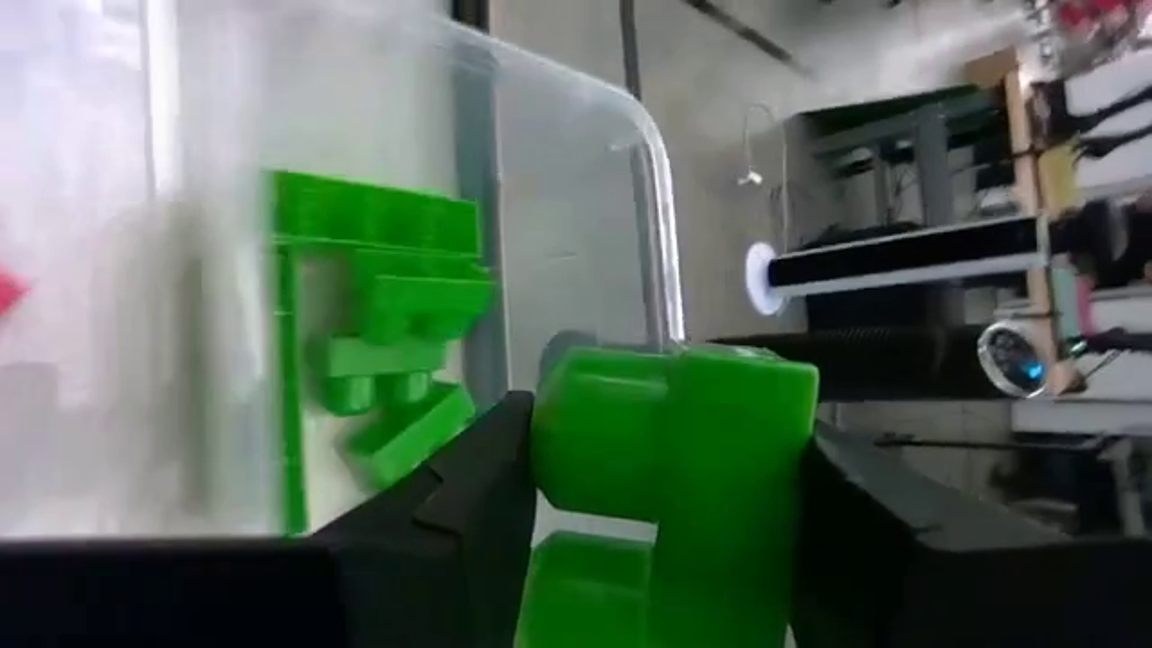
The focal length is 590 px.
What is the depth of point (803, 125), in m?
2.640
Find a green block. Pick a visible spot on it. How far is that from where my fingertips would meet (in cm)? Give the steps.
Where the fingertips would meet: pixel (630, 428), depth ~ 10.9 cm
Green block: pixel (670, 472), depth ~ 8.2 cm
Forward = object depth - fingertip depth = 8.2 - 10.9 = -2.7 cm
Right of the fingertips ~ 0.3 cm
Down from the fingertips ~ 0.2 cm
Straight-line distance = sqrt(forward**2 + right**2 + down**2) = sqrt((-2.7)**2 + 0.3**2 + 0.2**2) = 2.7 cm
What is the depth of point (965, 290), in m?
2.048
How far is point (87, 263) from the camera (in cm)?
23.6
